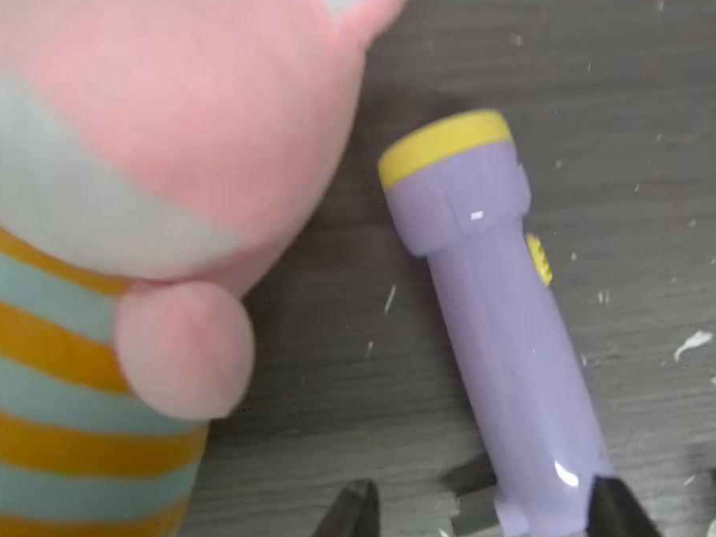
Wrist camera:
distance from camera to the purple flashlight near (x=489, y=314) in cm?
15.6cm.
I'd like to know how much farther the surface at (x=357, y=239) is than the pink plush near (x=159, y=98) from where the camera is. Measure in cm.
7.7cm.
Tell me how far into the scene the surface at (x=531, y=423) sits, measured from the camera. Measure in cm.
15.3cm.
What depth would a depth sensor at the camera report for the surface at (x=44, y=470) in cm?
13.8cm.
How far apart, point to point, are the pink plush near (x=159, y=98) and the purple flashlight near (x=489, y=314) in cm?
9.9cm.
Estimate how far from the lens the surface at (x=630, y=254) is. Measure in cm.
18.2cm.
